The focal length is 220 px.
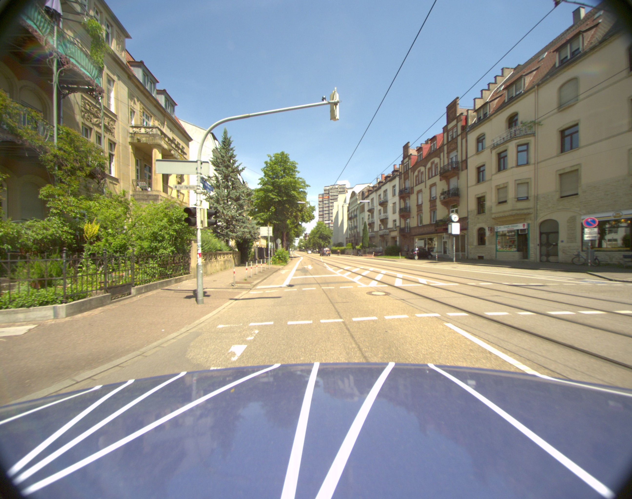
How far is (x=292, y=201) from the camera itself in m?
24.8

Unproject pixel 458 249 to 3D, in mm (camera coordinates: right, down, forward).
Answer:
(18124, -374, 28415)

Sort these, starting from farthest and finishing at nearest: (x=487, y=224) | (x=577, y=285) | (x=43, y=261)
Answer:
(x=487, y=224), (x=577, y=285), (x=43, y=261)

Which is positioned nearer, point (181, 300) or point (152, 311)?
point (152, 311)

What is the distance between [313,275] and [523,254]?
67.2 ft

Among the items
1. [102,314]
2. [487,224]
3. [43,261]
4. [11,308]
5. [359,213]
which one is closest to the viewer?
[11,308]

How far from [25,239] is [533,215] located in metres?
30.8

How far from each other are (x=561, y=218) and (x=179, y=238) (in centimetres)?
2660

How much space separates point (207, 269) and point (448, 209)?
2995 centimetres

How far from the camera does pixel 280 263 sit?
24.5 metres

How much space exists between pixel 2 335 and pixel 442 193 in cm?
3688

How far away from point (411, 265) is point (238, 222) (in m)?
18.2

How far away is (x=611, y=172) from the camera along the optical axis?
14.6m

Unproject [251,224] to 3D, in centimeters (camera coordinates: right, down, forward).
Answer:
(-599, -253, 2037)

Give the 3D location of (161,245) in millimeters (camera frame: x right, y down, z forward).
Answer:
(-6548, -281, 9337)

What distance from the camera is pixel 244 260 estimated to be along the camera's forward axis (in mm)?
24210

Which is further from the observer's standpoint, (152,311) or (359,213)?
(359,213)

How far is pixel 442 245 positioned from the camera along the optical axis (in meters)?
31.9

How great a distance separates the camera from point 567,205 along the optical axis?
17.0 meters

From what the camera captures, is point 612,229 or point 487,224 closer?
point 612,229

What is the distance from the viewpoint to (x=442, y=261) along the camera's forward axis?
25831mm

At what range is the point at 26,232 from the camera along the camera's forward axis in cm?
741

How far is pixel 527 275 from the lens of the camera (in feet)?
46.3
